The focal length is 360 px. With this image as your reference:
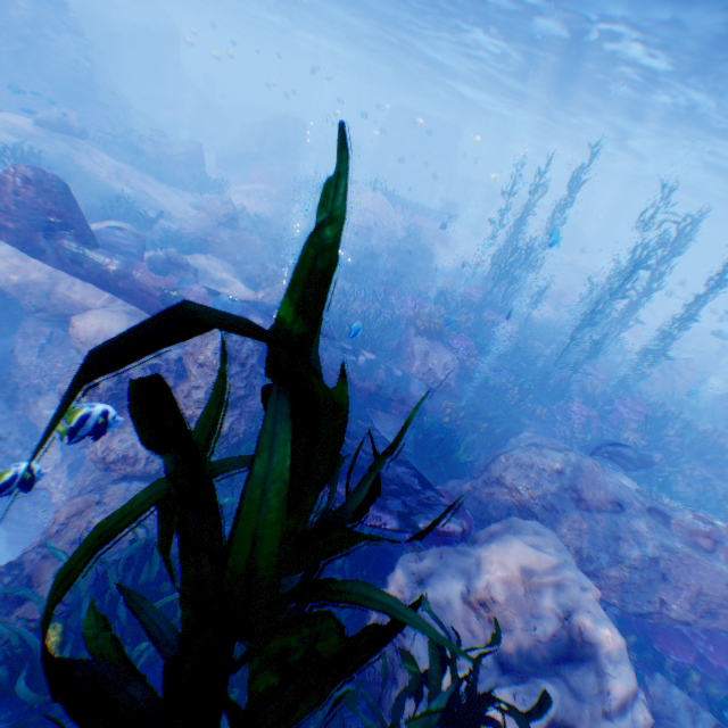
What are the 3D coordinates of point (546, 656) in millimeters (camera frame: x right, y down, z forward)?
(2439, 3913, 4863)

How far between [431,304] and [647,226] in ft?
29.6

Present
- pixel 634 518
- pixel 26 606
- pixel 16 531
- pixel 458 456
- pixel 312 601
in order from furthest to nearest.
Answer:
pixel 16 531 > pixel 458 456 > pixel 634 518 > pixel 26 606 > pixel 312 601

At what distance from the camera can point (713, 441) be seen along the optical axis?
544 inches

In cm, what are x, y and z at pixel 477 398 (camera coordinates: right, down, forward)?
(413, 127, 1330)

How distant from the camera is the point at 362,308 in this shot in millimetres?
15375

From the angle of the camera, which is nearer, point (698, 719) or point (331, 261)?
point (331, 261)

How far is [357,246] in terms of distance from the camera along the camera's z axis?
22.0m

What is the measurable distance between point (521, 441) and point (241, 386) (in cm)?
806

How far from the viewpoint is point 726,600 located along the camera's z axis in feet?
22.2

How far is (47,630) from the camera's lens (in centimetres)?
54

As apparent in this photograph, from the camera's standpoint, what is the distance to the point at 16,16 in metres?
17.2

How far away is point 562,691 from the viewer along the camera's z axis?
432 centimetres

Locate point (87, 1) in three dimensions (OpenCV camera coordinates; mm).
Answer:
(-19939, -26080, 26203)

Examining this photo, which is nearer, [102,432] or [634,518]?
[102,432]

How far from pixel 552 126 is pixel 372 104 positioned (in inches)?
2087

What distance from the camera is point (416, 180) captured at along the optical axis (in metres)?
44.1

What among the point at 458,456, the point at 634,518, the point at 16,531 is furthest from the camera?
the point at 16,531

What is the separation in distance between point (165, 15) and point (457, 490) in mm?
48110

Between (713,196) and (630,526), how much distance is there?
156 ft

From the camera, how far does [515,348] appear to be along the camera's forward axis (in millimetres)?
15734

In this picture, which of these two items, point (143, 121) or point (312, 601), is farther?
point (143, 121)

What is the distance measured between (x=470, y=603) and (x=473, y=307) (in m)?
13.1
